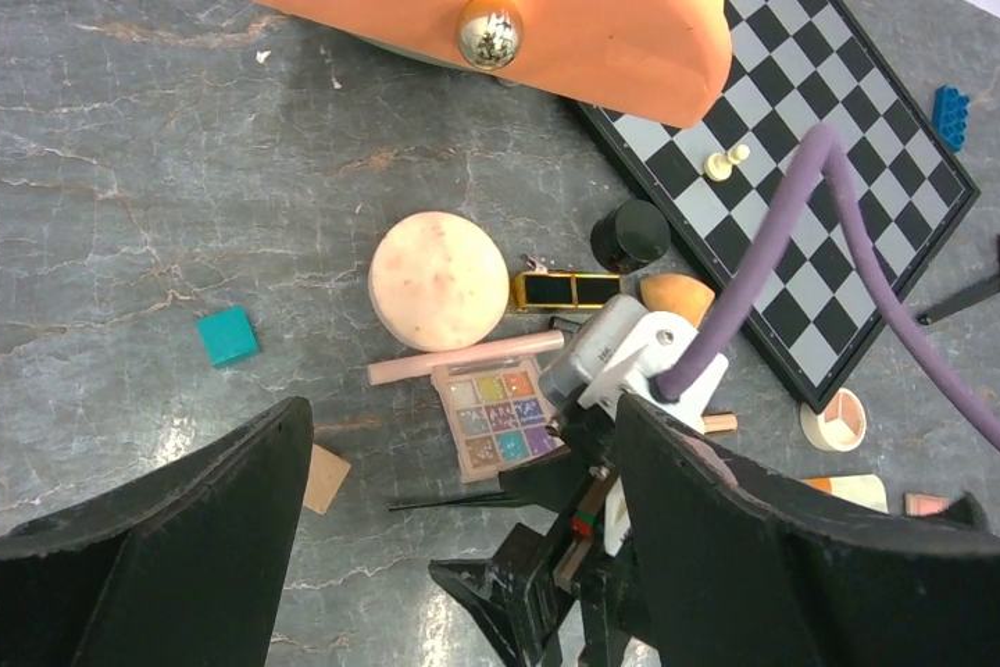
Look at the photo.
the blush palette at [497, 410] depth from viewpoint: 37.4 centimetres.
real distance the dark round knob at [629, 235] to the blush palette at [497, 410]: 14.8 centimetres.
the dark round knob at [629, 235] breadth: 5.4 centimetres.
